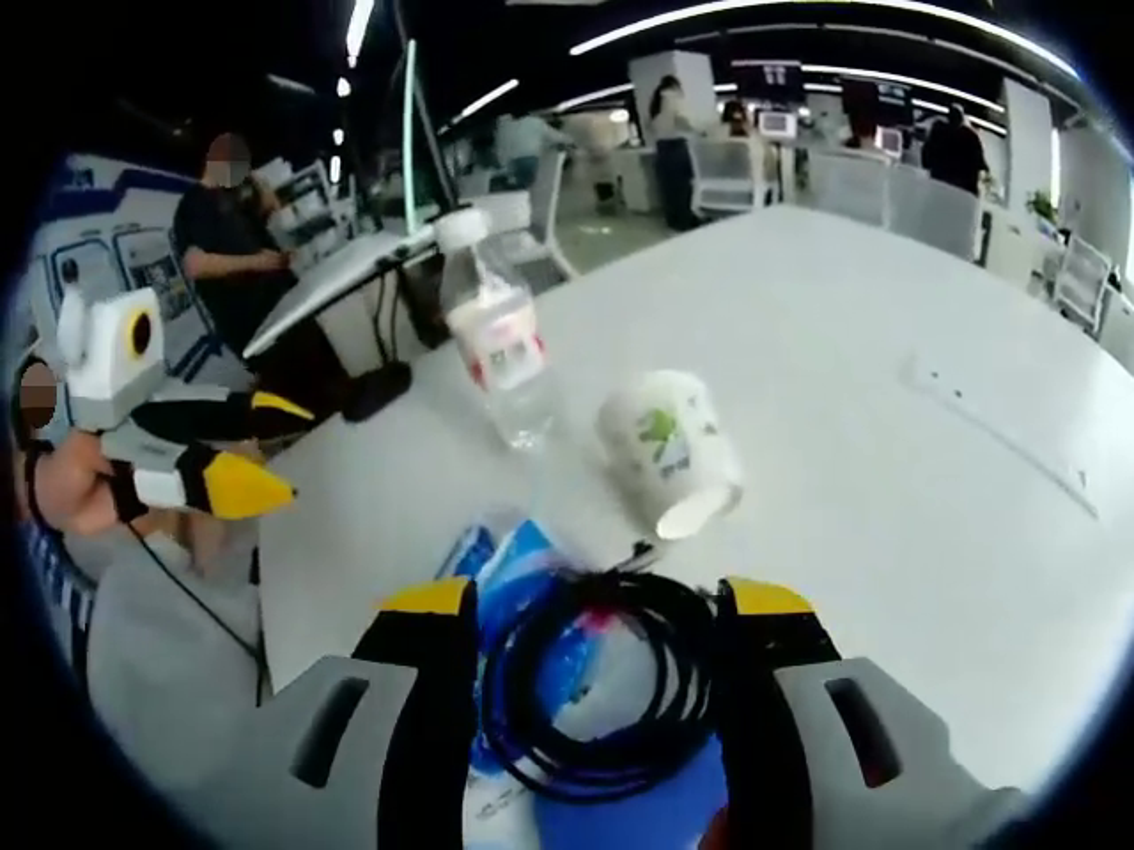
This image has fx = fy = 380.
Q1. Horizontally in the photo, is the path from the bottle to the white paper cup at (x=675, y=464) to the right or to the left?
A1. right

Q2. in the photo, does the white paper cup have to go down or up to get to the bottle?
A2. up

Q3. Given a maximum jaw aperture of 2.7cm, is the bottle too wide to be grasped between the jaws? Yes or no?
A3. yes

